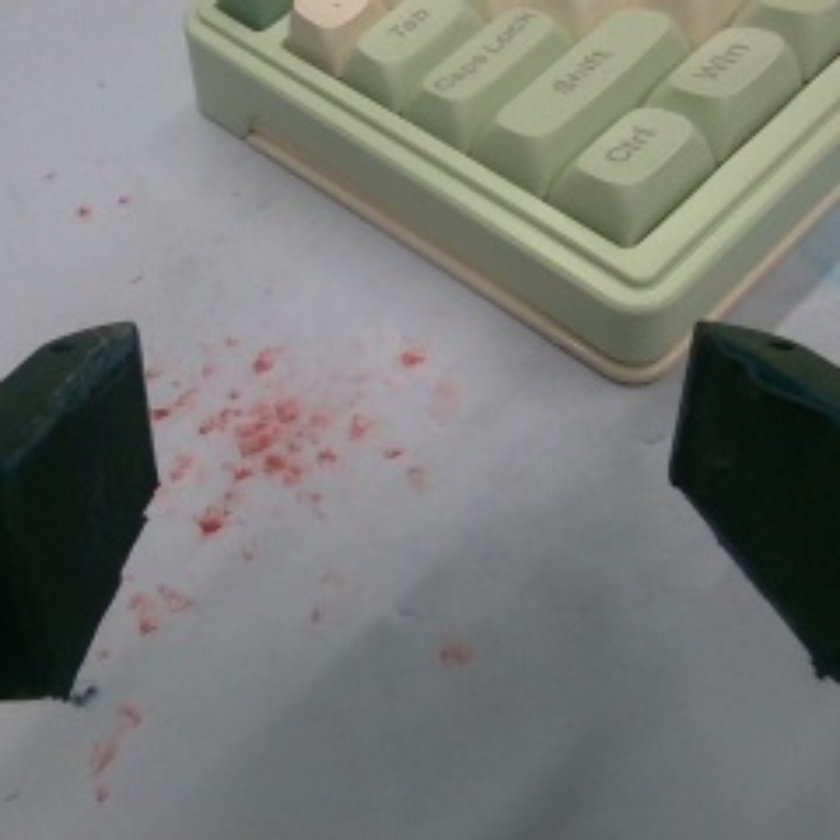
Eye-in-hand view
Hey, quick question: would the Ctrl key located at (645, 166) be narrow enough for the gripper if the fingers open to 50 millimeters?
yep

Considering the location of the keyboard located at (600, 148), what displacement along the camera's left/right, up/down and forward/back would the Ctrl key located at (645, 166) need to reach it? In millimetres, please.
left 6 / up 4 / forward 5

